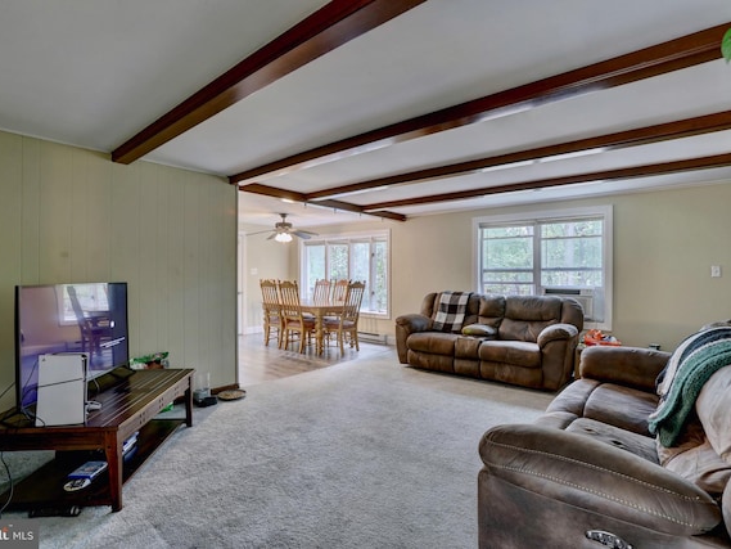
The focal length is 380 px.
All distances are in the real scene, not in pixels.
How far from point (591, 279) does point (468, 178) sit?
2248mm

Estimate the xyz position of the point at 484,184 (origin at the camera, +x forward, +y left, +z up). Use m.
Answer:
(4.40, -1.37, 1.03)

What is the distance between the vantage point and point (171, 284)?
3.56 meters

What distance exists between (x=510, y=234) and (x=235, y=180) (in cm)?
386

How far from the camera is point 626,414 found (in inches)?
83.5

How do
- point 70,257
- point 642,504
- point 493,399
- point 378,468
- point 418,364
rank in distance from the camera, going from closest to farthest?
point 642,504 < point 378,468 < point 70,257 < point 493,399 < point 418,364

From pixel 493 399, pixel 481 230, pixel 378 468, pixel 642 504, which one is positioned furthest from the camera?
pixel 481 230

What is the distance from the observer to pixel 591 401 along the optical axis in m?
2.29

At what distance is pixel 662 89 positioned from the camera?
7.02ft

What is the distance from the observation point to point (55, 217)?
2.87 meters

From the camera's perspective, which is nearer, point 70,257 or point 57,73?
point 57,73

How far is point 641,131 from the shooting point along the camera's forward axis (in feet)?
8.81

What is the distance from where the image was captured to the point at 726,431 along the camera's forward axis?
1368 mm

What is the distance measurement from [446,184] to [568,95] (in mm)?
2391

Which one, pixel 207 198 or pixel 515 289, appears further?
pixel 515 289

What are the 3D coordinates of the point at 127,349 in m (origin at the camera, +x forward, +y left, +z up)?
(2.90, 1.82, -0.57)

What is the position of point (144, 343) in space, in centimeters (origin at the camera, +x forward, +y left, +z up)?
(337, 196, -61)

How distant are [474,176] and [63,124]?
3.53 m

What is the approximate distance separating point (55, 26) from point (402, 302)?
577 centimetres

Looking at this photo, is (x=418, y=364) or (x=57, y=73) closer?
(x=57, y=73)

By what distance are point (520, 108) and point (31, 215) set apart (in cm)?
339

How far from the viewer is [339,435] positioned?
287 centimetres

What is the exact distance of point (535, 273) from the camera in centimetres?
537
